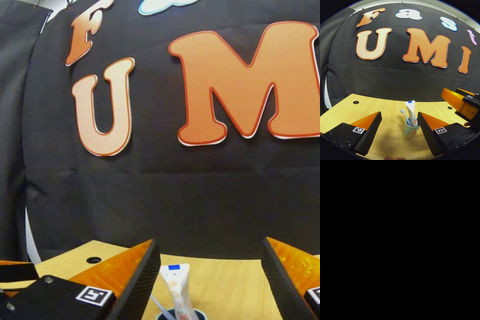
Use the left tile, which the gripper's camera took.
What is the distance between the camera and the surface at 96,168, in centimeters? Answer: around 64.7 cm
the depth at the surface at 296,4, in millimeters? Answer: around 288 mm
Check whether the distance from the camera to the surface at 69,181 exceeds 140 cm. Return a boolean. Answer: false
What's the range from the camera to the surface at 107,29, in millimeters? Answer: around 575 mm
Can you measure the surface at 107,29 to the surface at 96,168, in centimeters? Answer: around 52.8 cm
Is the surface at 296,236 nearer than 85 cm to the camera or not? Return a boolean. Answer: true
